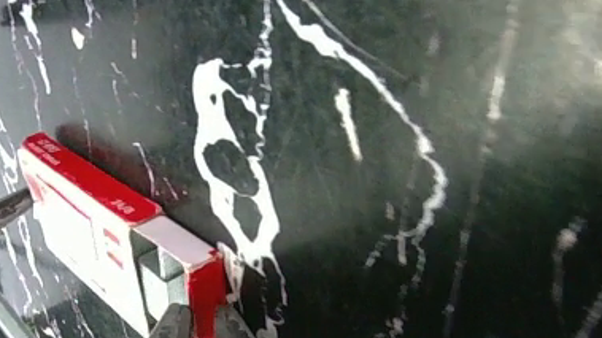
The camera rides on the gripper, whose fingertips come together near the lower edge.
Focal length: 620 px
Operator check: the red-and-white box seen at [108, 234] left or right of TCP? -> From what I can see, left.
Along the line the hand is pointing, how far ahead of the fingertips does the red-and-white box lie? -> About 0.024 meters.
